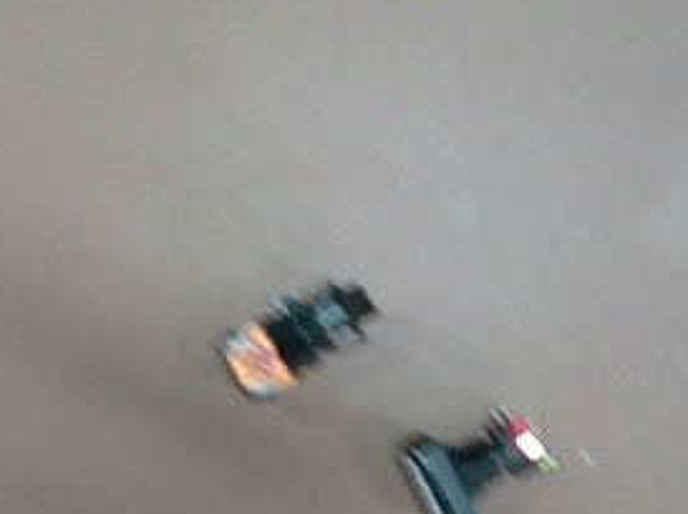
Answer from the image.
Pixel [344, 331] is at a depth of 49.1 centimetres.
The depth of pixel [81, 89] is 50.8 centimetres.
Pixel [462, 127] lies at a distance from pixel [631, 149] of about 8.4 centimetres.
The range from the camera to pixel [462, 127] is 51.2 centimetres.
